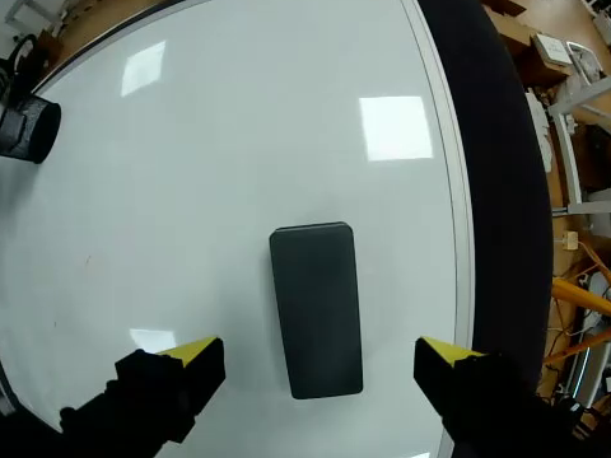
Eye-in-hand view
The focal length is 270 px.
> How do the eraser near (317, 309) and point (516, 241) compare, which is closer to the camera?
The eraser near (317, 309).
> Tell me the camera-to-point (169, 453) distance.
About 0.20 metres.
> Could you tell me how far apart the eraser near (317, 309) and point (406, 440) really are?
About 0.18 metres.
